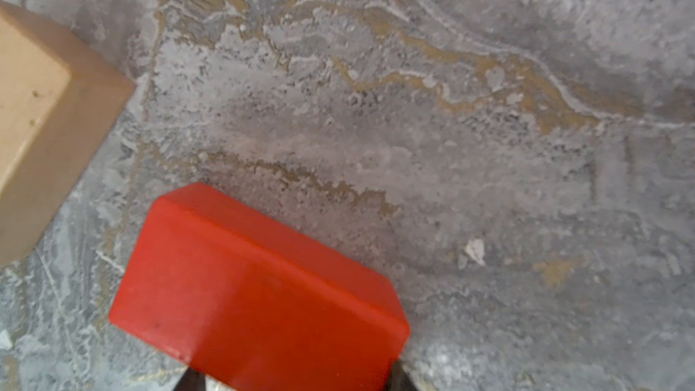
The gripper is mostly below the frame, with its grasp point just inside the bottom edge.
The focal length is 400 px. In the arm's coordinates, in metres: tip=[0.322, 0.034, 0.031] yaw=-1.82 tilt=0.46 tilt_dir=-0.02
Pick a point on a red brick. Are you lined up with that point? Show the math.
Red brick: at (254, 300)
Where the gripper would land: (298, 385)
Error right in the picture ≈ -0.008 m
Error up in the picture ≈ 0.023 m
Picture right, in the arm's axes = (cos(yaw), sin(yaw)) = (cos(-1.82), sin(-1.82)) = (-0.247, -0.969)
Picture up, in the arm's axes = (-sin(yaw), cos(yaw)) = (0.969, -0.247)
Move = error right × picture right + error up × picture up = -0.008 × (-0.247, -0.969) + 0.023 × (0.969, -0.247) = (0.024, 0.002) m
New position = tip + move = (0.322, 0.034) + (0.024, 0.002) = (0.346, 0.036) m
Distance to move = √(0.024² + 0.002²) = 0.024 m
Lined up (within 0.02 m)? 0.024 ≥ 0.02, so no
